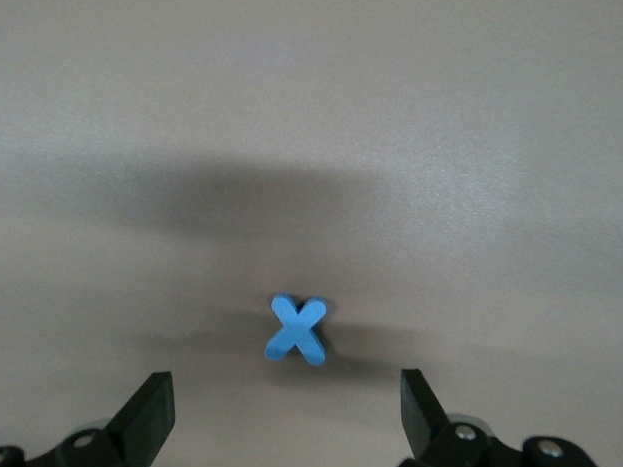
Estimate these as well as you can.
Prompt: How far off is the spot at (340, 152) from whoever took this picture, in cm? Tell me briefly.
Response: Estimated at 18.1 cm.

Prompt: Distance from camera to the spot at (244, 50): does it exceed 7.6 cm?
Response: Yep.

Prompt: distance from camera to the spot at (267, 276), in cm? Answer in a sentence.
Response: It's roughly 18.9 cm from the lens.

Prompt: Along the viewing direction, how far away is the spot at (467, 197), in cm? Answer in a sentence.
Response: It's 18.0 cm away.

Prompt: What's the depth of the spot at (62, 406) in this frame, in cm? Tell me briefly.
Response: 20.1 cm or so.

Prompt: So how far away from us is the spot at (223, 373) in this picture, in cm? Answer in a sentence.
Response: I'd say 19.5 cm.

